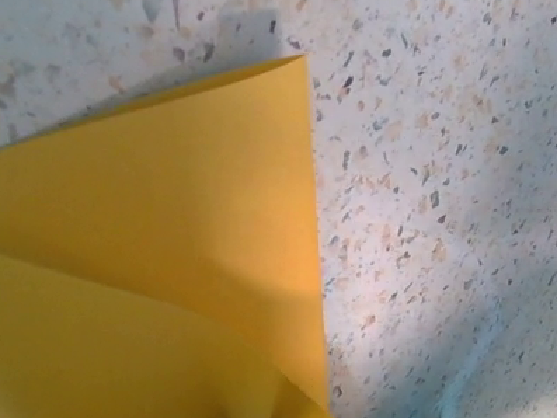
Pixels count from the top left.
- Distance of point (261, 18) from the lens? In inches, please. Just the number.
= 3.3
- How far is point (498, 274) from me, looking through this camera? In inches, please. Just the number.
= 6.7
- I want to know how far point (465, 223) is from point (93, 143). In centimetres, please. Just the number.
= 10.6
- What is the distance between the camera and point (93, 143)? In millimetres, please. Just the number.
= 70
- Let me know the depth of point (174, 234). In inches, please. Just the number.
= 3.2
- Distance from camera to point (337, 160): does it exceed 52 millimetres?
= yes
